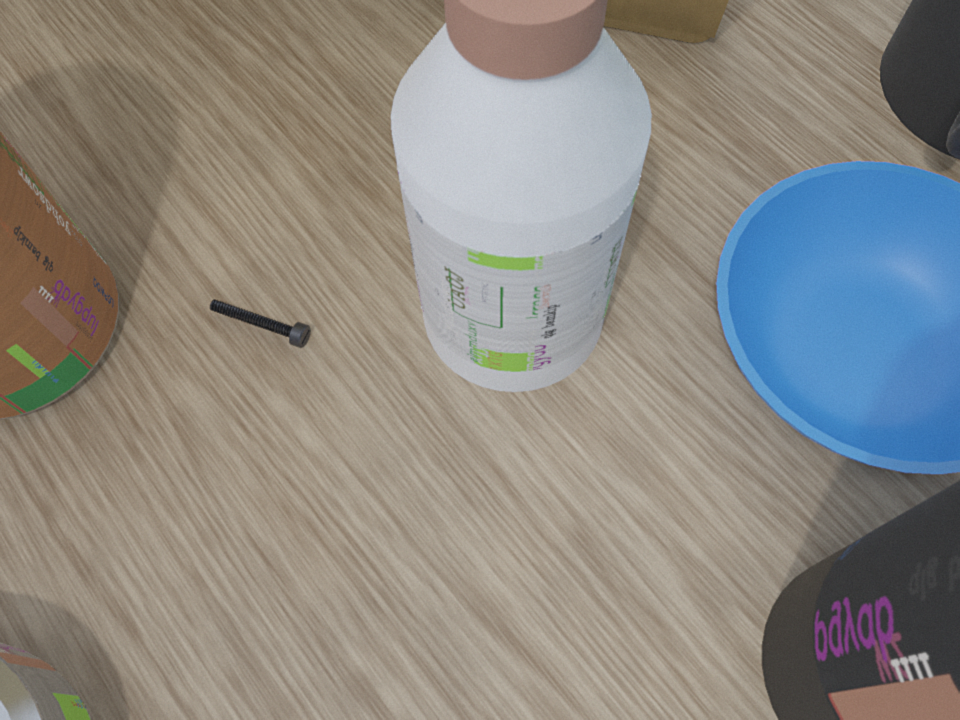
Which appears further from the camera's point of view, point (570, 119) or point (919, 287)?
point (919, 287)

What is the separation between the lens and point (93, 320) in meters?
0.25

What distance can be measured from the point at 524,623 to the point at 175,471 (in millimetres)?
109

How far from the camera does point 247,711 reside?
21.8cm

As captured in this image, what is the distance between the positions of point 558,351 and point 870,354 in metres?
0.10

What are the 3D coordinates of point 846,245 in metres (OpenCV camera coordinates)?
(0.114, -0.036, 0.264)

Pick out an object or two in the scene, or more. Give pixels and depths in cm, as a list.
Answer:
- bowl (853,310): 25.9 cm
- bolt (243,315): 26.0 cm

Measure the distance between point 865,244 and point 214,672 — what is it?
22.8cm

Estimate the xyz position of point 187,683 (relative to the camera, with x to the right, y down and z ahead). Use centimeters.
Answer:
(-7.7, 8.5, 22.1)

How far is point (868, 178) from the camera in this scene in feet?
0.83

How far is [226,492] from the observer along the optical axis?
243mm

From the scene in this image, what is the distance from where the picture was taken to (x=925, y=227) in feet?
0.84

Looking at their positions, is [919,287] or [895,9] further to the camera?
[895,9]

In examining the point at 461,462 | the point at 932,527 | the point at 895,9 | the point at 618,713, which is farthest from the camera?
the point at 895,9

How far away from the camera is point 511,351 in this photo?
0.749ft

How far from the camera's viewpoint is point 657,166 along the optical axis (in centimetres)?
28.8

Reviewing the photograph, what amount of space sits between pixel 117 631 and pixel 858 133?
11.09 inches

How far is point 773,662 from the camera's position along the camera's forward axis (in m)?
0.21
